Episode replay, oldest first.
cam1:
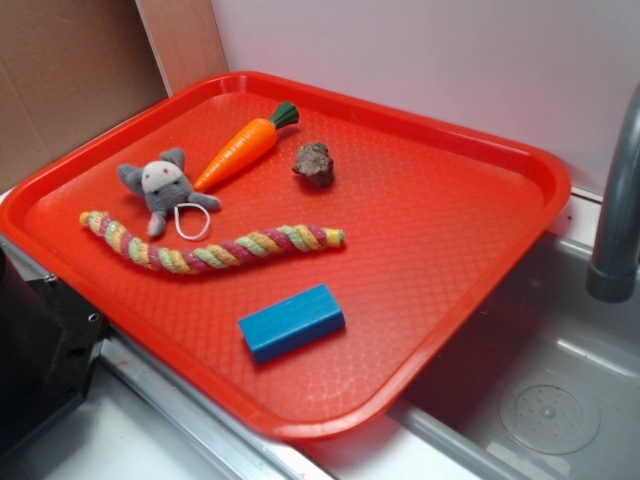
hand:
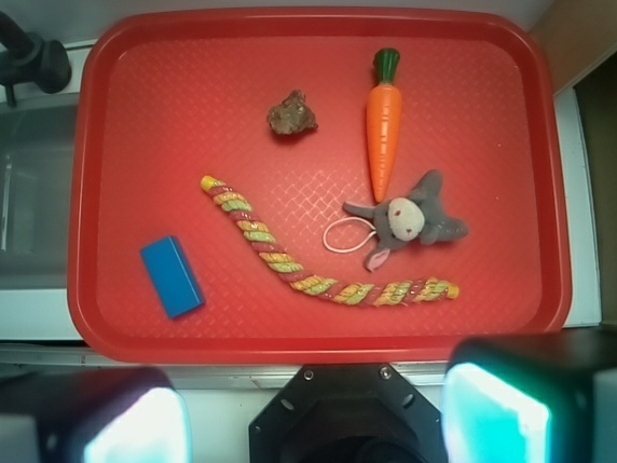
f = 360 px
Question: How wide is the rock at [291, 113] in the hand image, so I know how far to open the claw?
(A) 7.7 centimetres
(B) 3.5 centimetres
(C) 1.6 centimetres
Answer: B

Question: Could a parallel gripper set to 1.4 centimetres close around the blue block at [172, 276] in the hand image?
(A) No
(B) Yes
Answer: A

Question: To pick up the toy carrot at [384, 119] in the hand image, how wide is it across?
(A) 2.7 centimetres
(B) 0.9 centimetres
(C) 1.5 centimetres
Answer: A

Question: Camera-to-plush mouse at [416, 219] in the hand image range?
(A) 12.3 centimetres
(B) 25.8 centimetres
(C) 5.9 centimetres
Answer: B

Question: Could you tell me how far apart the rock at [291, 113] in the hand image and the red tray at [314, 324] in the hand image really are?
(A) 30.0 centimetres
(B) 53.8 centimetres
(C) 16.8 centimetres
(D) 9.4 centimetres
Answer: C

